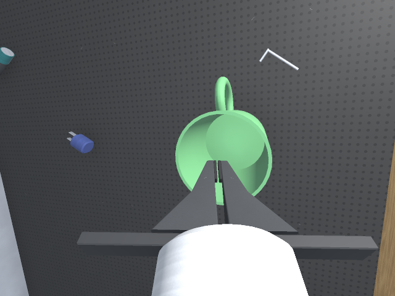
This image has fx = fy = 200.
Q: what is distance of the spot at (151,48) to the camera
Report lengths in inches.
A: From the viewpoint of this photo, the spot at (151,48) is 12.0 inches away.
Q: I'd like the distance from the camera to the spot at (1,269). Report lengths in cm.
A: The spot at (1,269) is at a depth of 47.0 centimeters.
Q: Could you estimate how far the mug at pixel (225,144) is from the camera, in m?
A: In camera coordinates, the mug at pixel (225,144) has a depth of 0.294 meters.
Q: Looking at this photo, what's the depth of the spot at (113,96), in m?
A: The distance between the lens and the spot at (113,96) is 0.339 meters.
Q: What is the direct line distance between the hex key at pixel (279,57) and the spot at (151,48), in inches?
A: From the hex key at pixel (279,57) to the spot at (151,48) it is 7.3 inches.
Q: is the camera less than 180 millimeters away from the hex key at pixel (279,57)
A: No.
